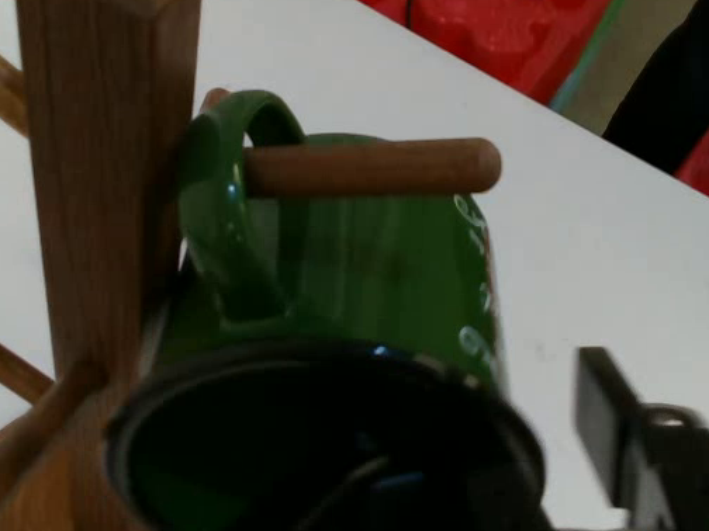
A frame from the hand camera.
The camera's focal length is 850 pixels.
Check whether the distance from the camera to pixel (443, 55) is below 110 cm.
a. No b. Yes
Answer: b
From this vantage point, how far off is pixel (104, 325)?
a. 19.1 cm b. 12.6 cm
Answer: a
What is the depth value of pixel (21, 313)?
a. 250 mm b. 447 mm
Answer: b
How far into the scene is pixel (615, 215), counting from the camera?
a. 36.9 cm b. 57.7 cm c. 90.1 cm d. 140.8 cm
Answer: b
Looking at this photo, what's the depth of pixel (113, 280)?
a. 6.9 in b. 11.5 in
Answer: a
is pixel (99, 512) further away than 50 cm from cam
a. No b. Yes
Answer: a
